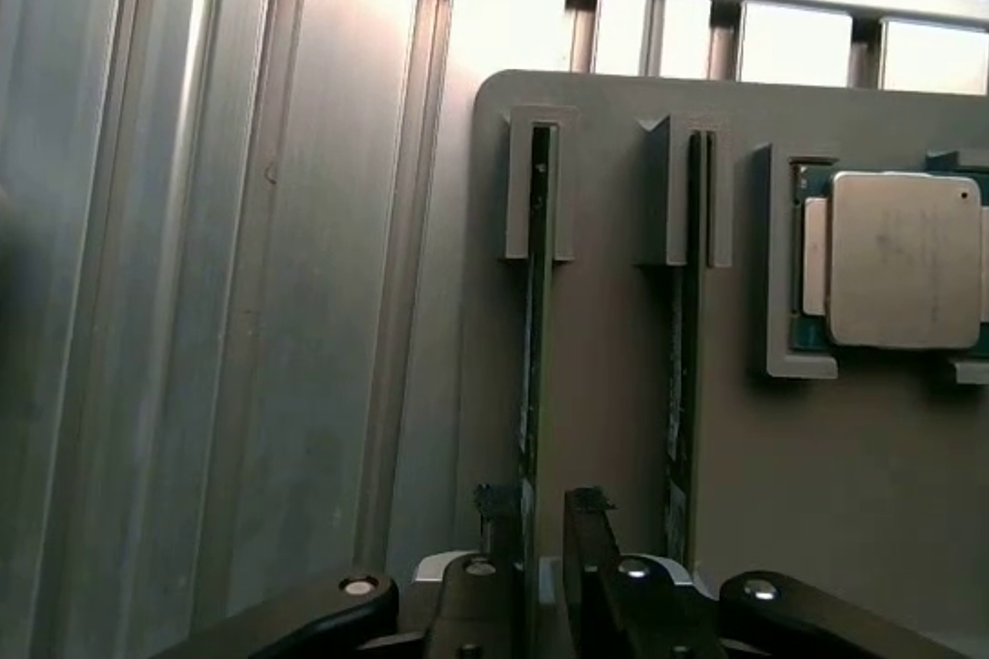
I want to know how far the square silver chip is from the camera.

Maybe 6.8 in.

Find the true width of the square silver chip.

Approximately 1.5 in.

